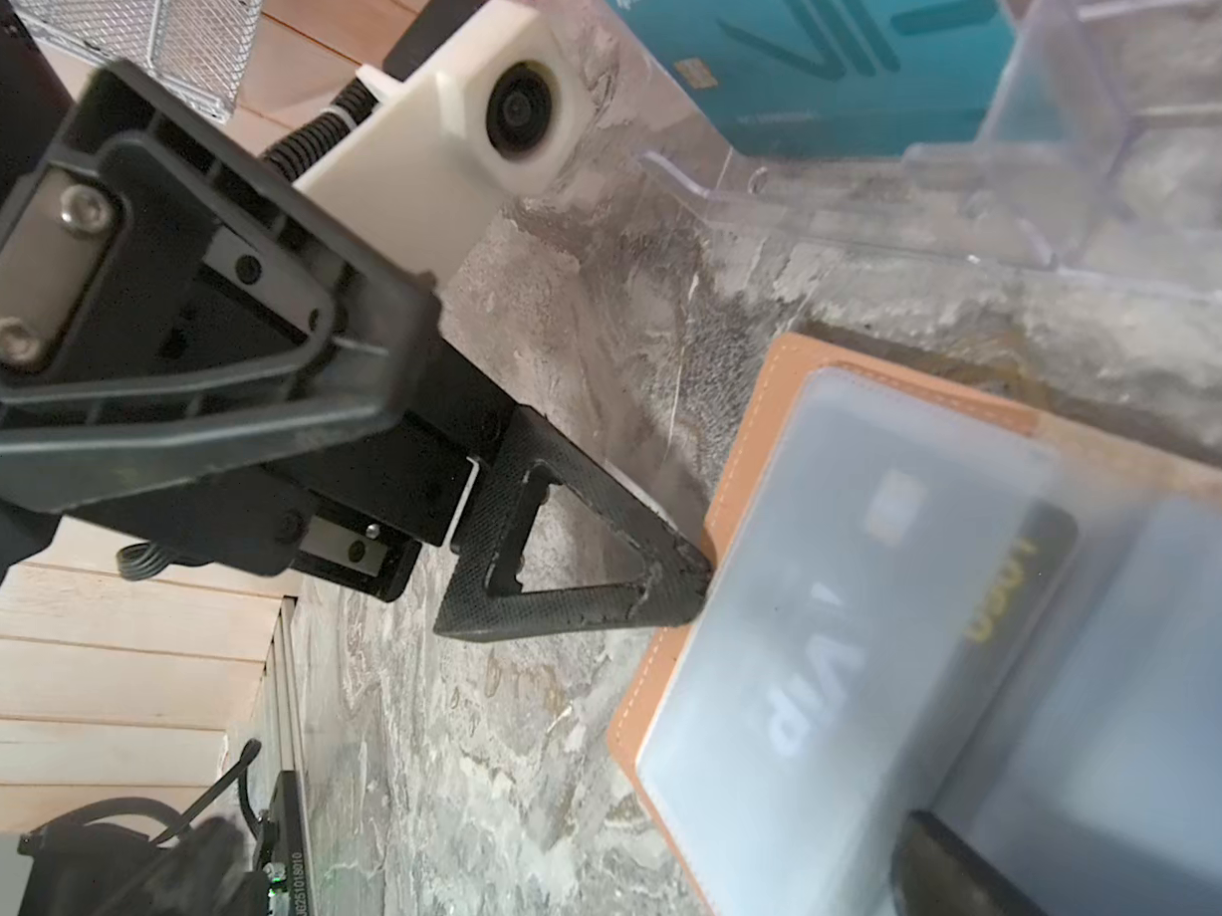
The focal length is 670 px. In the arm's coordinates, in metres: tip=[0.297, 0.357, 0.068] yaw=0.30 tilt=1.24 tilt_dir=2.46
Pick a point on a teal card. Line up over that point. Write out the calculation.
Teal card: at (825, 23)
Where the gripper would land: (785, 850)
Offset right in the picture ≈ 0.051 m
Offset up in the picture ≈ 0.118 m
Picture right, in the arm's axes = (cos(yaw), sin(yaw)) = (cos(0.30), sin(0.30)) = (0.955, 0.296)
Picture up, in the arm's axes = (-sin(yaw), cos(yaw)) = (-0.296, 0.955)
Move = offset right · picture right + offset up · picture up = 0.051 · (0.955, 0.296) + 0.118 · (-0.296, 0.955) = (0.014, 0.128) m
Goal = tip + move = (0.297, 0.357) + (0.014, 0.128) = (0.311, 0.485) m
Length of the move = √(0.014² + 0.128²) = 0.129 m
Lined up already (within 0.02 m)? 0.129 ≥ 0.02, so no
